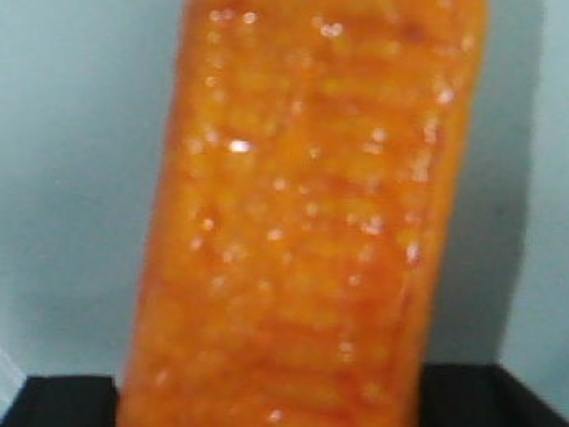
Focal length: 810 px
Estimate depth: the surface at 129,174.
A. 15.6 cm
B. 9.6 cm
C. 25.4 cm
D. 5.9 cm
A
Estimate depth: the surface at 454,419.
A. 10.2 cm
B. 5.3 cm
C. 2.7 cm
A
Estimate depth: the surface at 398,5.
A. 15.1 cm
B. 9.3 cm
B
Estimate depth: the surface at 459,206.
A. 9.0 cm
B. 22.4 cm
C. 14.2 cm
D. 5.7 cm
C
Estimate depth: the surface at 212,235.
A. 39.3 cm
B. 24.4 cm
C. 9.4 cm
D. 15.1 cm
C
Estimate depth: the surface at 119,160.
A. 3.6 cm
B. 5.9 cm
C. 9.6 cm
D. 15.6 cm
D
